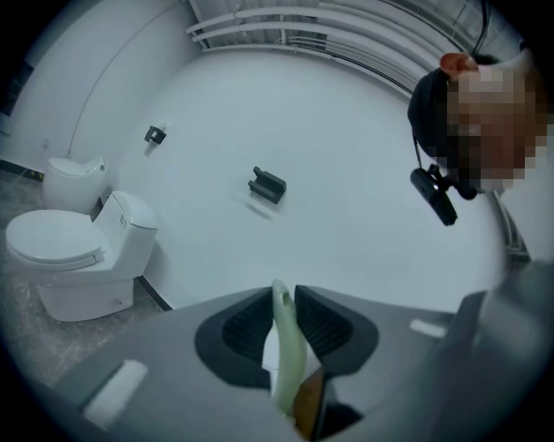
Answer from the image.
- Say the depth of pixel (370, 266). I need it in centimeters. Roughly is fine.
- 58 centimeters
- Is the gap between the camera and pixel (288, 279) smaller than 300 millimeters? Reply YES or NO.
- NO
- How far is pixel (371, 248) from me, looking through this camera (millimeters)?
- 590 millimeters
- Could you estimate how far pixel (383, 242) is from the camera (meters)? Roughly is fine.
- 0.58 meters
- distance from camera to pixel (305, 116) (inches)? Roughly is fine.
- 28 inches
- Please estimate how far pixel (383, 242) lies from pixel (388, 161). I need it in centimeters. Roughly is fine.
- 49 centimeters
